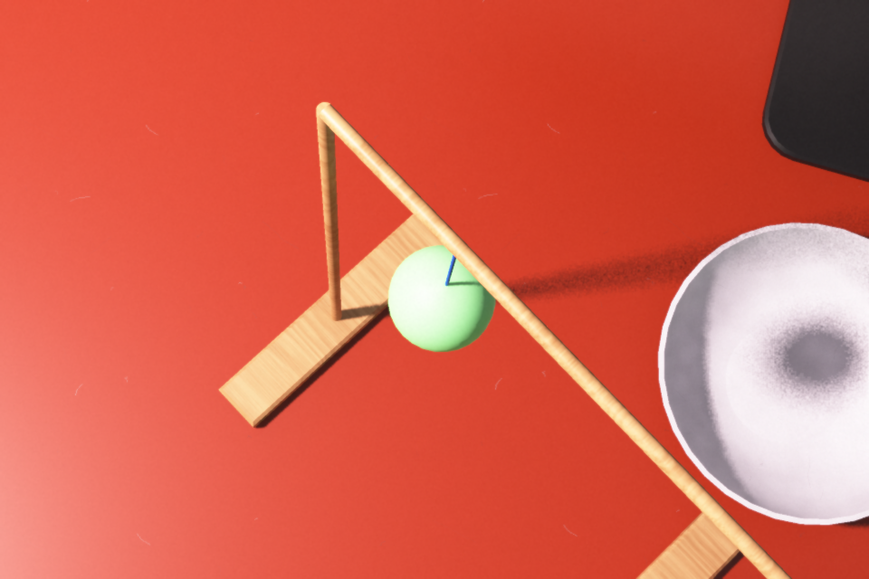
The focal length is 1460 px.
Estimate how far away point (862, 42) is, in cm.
92.5
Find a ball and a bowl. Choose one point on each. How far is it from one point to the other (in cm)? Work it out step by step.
Ball: at (438, 303), depth ≈ 56.1 cm
Bowl: at (776, 371), depth ≈ 88.1 cm
Gap in the image plane ≈ 21.0 cm
Depth gap = 88.1 - 56.1 = 32.0 cm
Distance = √(gap in the image plane² + depth gap²) = √(21.0² + 32.0²) = 38.3 cm
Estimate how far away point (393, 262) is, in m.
0.88
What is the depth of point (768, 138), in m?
0.91
